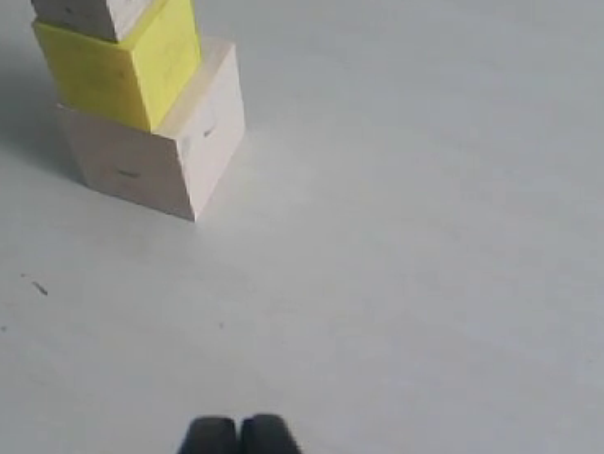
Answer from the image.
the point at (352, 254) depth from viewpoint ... 48.9 cm
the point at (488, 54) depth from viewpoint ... 57.7 cm
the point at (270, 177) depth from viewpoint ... 52.6 cm
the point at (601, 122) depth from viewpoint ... 53.8 cm
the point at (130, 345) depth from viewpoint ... 46.1 cm
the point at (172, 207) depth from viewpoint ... 50.3 cm
